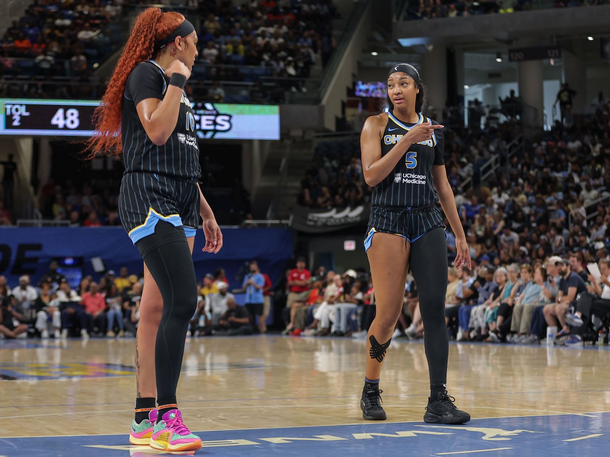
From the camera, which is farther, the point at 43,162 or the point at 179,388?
the point at 43,162

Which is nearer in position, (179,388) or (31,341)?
(179,388)

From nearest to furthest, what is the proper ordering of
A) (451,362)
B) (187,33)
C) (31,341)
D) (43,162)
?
1. (187,33)
2. (451,362)
3. (31,341)
4. (43,162)

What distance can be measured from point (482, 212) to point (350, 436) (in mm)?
13937

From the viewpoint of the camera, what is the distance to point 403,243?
14.9 ft

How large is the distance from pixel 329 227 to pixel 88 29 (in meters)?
7.94

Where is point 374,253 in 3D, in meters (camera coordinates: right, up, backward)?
(0.38, -0.14, -4.57)

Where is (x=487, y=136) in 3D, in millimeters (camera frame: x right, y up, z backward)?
(4762, 2410, -21557)

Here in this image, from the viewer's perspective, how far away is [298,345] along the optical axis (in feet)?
40.4

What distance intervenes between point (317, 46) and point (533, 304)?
12.3m

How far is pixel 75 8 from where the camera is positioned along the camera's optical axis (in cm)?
2165

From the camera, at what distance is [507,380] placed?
6587 mm

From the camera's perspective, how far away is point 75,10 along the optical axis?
70.7ft

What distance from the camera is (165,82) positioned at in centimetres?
363

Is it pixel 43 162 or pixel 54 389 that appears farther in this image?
pixel 43 162

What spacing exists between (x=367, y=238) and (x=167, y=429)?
1.71m

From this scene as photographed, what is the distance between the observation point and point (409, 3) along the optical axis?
22159 mm

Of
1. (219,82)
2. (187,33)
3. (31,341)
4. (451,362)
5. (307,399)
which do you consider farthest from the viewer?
(219,82)

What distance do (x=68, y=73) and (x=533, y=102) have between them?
12636 millimetres

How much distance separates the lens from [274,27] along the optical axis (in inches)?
896

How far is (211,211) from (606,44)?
1970 centimetres

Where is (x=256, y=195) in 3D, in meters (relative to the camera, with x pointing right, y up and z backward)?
(-1.38, 0.93, -23.49)

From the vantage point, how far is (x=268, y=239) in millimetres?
19535
